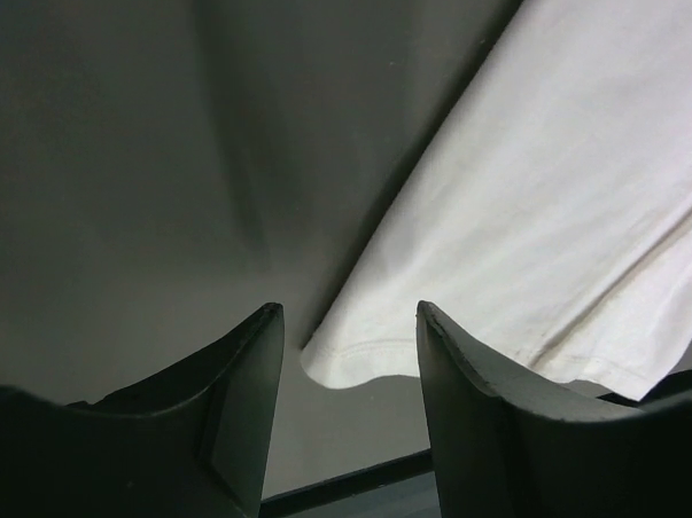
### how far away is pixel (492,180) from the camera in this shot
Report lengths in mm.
approx. 157 millimeters

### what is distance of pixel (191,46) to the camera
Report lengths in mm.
approx. 105 millimeters

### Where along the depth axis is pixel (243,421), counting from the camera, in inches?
approx. 3.8 inches

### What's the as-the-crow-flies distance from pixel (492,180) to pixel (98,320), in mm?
approx. 145 millimeters

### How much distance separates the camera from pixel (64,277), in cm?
approx. 13.8 centimeters

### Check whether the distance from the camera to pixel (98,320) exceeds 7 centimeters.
yes

